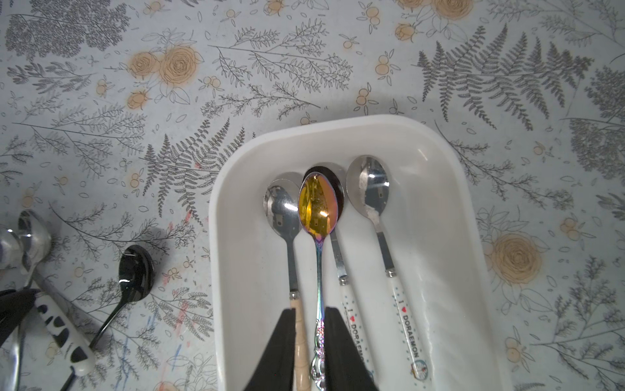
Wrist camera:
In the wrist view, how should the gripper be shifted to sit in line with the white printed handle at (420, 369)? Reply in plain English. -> I'd say 8.5 cm right and 10.0 cm down.
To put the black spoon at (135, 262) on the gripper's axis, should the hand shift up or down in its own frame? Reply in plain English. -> For pointing at the black spoon at (135, 262), the required vertical shift in the gripper frame is down.
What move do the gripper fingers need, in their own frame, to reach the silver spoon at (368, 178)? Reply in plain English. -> Go 4.7 cm right, 1.9 cm up and 10.6 cm forward.
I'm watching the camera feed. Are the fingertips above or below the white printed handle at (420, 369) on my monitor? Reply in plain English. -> In the photo, the fingertips are above the white printed handle at (420, 369).
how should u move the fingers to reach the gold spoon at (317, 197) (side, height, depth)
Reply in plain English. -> 0.5 cm right, 0.7 cm up and 9.7 cm forward to reach the gold spoon at (317, 197).
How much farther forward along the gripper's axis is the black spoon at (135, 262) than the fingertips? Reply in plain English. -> I'd say 7.7 cm.
